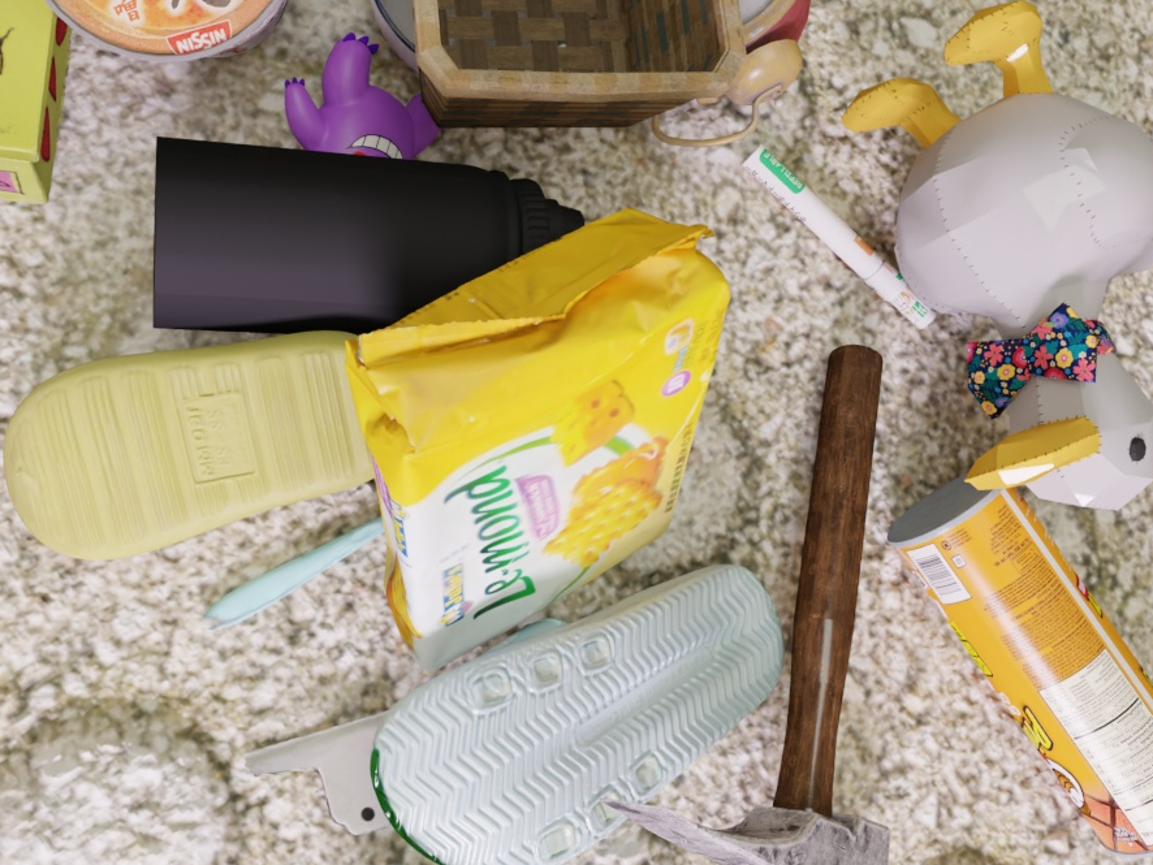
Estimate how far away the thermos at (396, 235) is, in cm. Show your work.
Edge pixels: (154, 200), (583, 225)
Real size across the line of sight ≈ 20.5 cm
Apparent size = √((583 − 154)² + (225 − 200)²) = 430 px
Focal length ≈ 1190 px
Distance from the camera = focal length × real size ÷ apparent size = 1190 × 20.5 ÷ 430 = 56.7 cm
